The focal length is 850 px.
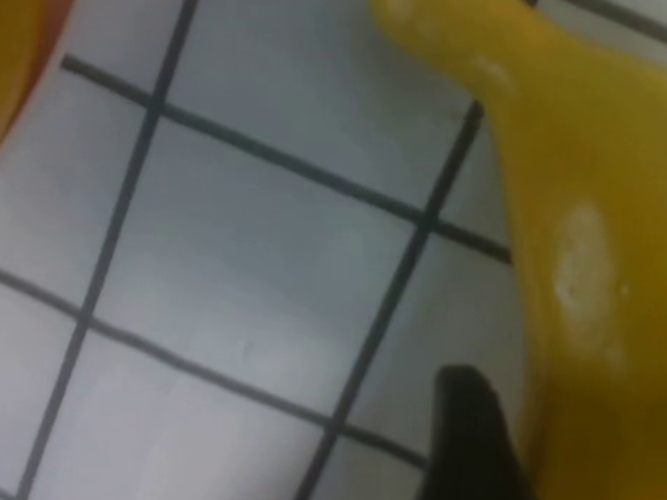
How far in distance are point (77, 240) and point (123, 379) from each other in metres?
0.03

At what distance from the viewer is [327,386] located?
0.17 metres

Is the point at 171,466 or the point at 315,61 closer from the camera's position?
the point at 315,61

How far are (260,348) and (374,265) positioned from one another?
0.094ft

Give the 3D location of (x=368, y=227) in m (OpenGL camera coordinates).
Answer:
(0.007, 0.004, -0.160)

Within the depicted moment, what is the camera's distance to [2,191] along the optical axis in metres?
0.17

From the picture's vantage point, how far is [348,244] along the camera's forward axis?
0.16m

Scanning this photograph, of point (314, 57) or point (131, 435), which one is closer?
point (314, 57)

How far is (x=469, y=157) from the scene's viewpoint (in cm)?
15.5

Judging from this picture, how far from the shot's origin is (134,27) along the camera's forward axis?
15.4cm

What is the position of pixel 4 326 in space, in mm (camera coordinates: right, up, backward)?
(-67, -16, -174)

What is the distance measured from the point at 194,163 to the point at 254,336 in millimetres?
36

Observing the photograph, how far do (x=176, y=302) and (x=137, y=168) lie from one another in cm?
2.7

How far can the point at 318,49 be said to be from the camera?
15.2cm

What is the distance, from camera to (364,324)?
16.5cm

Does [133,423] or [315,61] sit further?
[133,423]

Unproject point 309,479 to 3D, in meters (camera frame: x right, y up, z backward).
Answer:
(-0.005, -0.047, -0.176)

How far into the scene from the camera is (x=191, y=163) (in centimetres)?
16.0

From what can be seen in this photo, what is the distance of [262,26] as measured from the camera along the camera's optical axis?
5.98 inches

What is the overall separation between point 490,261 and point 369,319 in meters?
0.03
